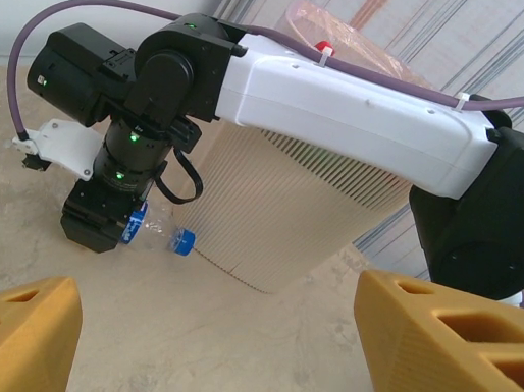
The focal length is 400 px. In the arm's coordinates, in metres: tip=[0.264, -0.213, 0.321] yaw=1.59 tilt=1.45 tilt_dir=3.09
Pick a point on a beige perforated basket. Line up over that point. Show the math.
Beige perforated basket: at (297, 199)
Spot straight below the gripper: below the image
Gap right in the image: about 0.187 m
Gap up in the image: about 0.274 m
Image right, in the arm's axes = (cos(yaw), sin(yaw)) = (cos(1.59), sin(1.59)) = (-0.019, 1.000)
Image up, in the arm's axes = (-sin(yaw), cos(yaw)) = (-1.000, -0.019)
Move = gap right * image right + gap up * image up = 0.187 * (-0.019, 1.000) + 0.274 * (-1.000, -0.019) = (-0.278, 0.182) m
New position = tip + move = (0.264, -0.213) + (-0.278, 0.182) = (-0.014, -0.031) m
Distance to move = sqrt((-0.278)^2 + 0.182^2) = 0.332 m
Lined up already (within 0.02 m)? 0.332 >= 0.02, so no
